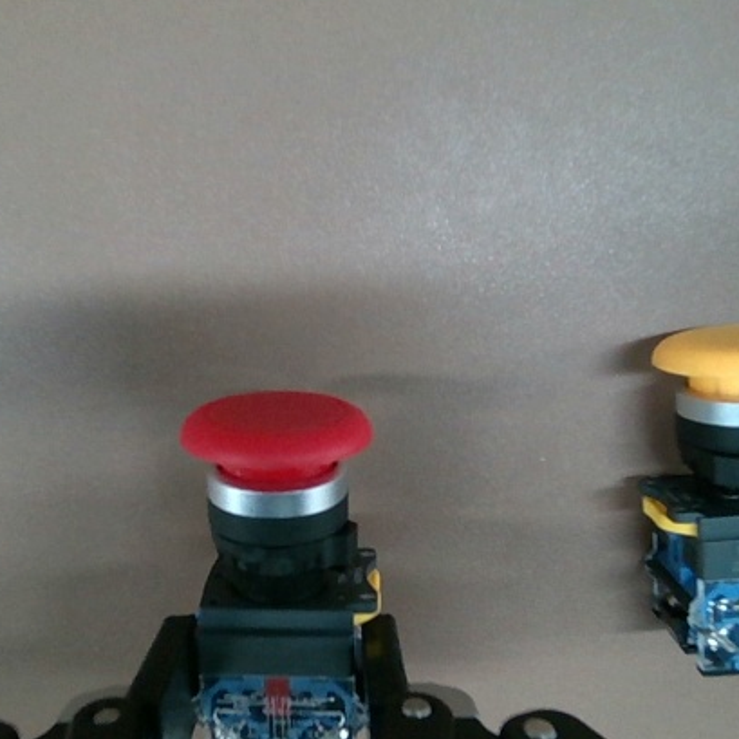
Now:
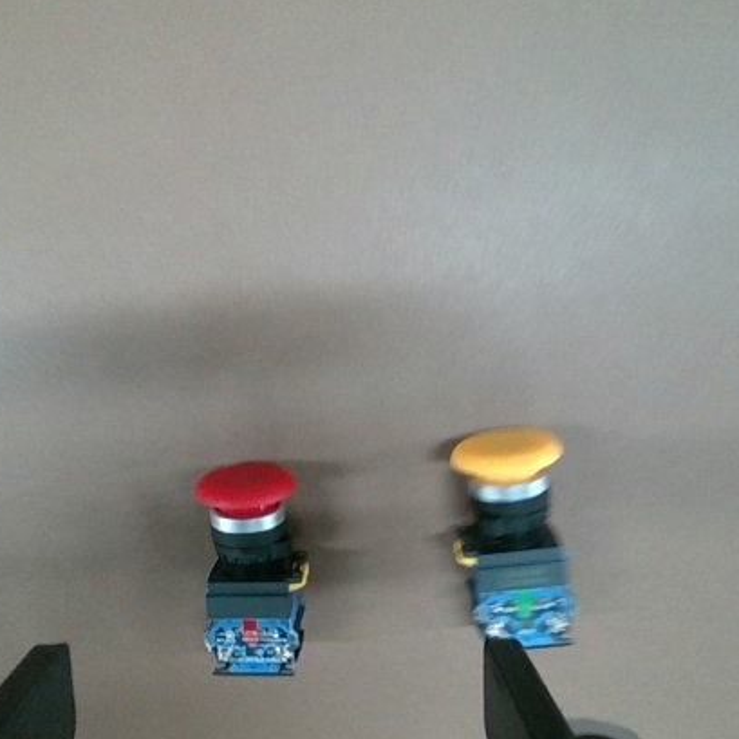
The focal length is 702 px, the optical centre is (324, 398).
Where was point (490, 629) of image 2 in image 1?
[709, 639]
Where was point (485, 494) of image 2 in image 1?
[723, 415]
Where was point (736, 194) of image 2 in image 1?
out of view
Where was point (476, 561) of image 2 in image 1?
[695, 528]
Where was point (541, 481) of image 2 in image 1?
out of view
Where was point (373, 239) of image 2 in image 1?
[537, 12]
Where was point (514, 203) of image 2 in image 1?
out of view
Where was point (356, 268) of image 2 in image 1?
[507, 60]
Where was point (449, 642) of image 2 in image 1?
[607, 655]
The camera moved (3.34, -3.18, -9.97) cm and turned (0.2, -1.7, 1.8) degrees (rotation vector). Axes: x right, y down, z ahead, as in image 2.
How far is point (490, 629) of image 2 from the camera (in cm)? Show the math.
Same point in image 1: (709, 639)
Lens distortion: small
Without the rotation = (709, 639) rotated by (-0.2, 1.7, -1.8) degrees = (745, 633)
Disparity in x = 745 - 490 = 255 px
Pixels from centre = 745 - 324 = 421 px
Depth = (focal length * move right - pixels from centre * move ahead) / disparity = (702 * 3.34 - 421 * (-9.97)) / 255 = (2344.68 - (-4197.37)) / 255 = 6542.05 / 255 = 25.7 cm
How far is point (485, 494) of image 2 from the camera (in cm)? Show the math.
Same point in image 1: (723, 415)
Lens distortion: small
Without the rotation = (723, 415) rotated by (-0.2, 1.7, -1.8) degrees = (751, 405)
Disparity in x = 751 - 485 = 266 px
Pixels from centre = 751 - 324 = 427 px
Depth = (focal length * move right - pixels from centre * move ahead) / disparity = (702 * 3.34 - 427 * (-9.97)) / 266 = (2344.68 - (-4257.19)) / 266 = 6601.87 / 266 = 24.8 cm
